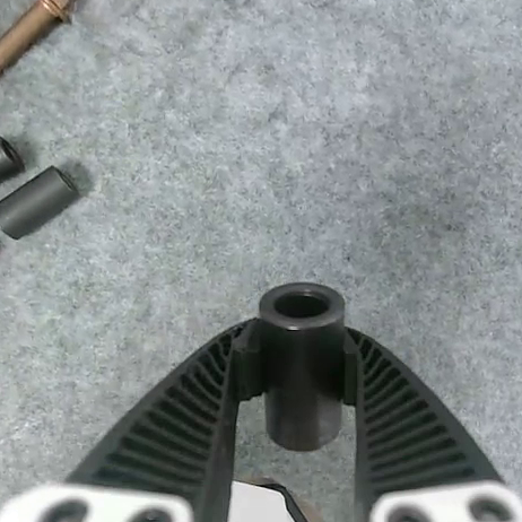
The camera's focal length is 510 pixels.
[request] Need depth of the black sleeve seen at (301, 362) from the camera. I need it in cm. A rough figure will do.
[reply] 12cm.
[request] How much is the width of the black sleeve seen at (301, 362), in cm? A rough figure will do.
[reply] About 2cm.
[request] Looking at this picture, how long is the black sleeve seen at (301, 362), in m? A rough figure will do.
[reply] close to 0.04m
